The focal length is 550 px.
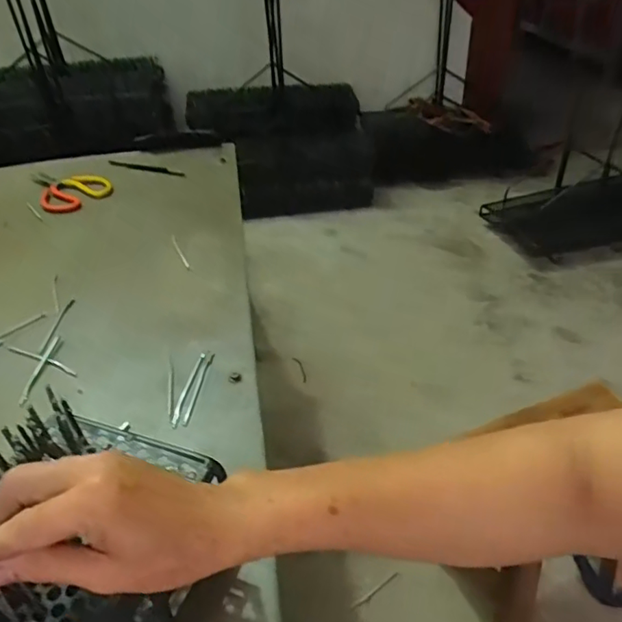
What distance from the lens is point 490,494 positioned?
323mm

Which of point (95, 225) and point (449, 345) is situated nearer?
point (95, 225)

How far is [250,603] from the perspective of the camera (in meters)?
0.400

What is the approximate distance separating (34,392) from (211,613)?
31.9cm

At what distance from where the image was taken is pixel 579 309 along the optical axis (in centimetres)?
153.2

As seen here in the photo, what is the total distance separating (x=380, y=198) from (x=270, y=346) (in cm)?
100.9

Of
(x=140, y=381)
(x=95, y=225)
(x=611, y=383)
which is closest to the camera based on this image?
(x=140, y=381)

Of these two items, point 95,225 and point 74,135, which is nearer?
point 95,225

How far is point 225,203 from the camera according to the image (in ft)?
2.993

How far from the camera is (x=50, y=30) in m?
1.791

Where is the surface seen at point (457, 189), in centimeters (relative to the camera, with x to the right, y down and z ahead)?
(59.4, -49.1, 220.5)

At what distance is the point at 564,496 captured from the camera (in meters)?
0.312

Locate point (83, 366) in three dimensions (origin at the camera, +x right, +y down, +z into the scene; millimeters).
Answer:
(-256, 62, 614)

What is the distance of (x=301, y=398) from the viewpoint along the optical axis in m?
1.307

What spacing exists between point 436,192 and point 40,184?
63.37 inches

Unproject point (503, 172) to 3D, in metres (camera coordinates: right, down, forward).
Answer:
(0.789, -0.566, 2.240)

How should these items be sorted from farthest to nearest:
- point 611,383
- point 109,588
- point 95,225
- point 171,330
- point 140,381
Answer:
point 611,383, point 95,225, point 171,330, point 140,381, point 109,588

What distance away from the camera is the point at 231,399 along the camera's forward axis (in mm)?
571

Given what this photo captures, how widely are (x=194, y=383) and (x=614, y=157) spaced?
86.49 inches

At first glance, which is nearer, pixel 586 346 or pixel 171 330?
pixel 171 330

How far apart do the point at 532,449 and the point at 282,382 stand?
1.023 metres

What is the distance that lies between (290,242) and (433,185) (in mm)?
722

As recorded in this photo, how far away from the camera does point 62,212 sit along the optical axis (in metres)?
0.931
